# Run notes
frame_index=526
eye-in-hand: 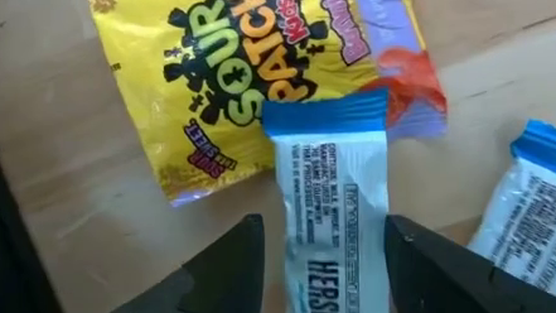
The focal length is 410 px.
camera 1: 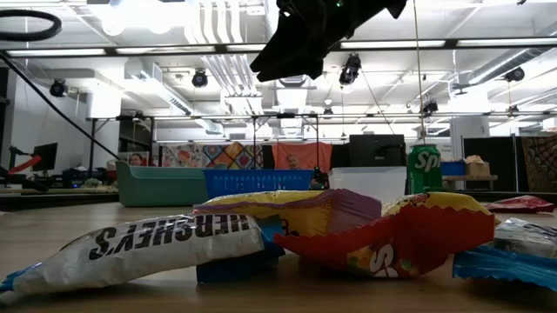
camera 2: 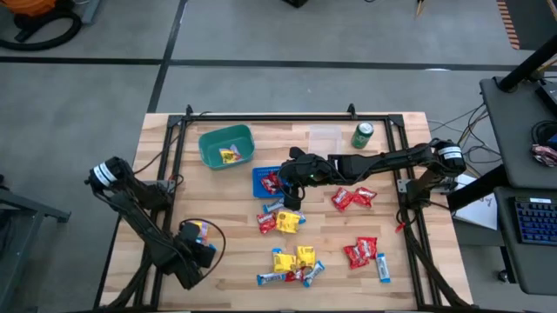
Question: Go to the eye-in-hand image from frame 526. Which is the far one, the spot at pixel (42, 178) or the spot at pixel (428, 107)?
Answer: The spot at pixel (42, 178), I'd say.

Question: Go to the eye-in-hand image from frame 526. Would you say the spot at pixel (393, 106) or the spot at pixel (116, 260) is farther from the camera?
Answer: The spot at pixel (116, 260) is farther.

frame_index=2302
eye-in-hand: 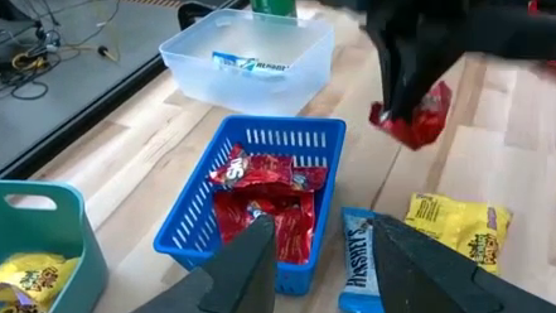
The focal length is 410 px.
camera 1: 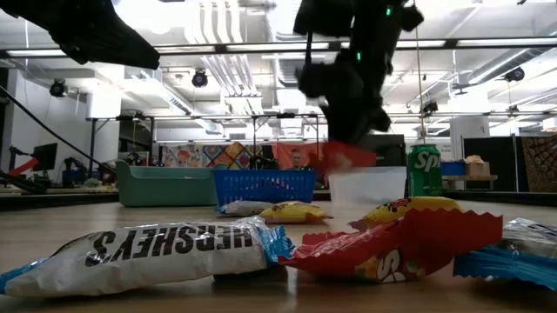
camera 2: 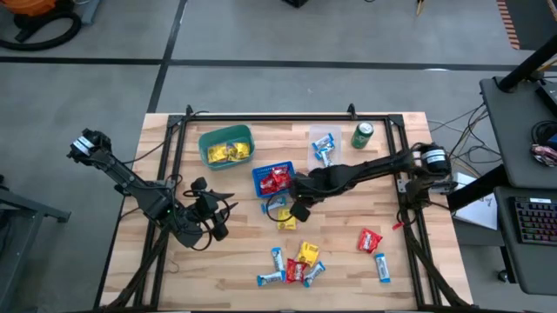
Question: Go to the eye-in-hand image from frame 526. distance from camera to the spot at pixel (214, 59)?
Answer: The depth is 0.105 m.

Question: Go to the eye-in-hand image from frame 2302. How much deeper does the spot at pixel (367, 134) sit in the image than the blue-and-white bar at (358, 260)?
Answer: Roughly 0.125 m.

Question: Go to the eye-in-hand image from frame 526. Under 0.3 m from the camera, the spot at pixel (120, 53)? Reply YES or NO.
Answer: YES

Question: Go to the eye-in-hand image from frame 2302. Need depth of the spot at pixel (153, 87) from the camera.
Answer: Somewhere near 0.560 m.

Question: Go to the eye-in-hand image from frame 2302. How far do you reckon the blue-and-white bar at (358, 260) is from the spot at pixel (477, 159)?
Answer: Estimated: 0.162 m.

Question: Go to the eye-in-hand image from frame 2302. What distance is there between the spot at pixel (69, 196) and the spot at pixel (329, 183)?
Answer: ~0.190 m

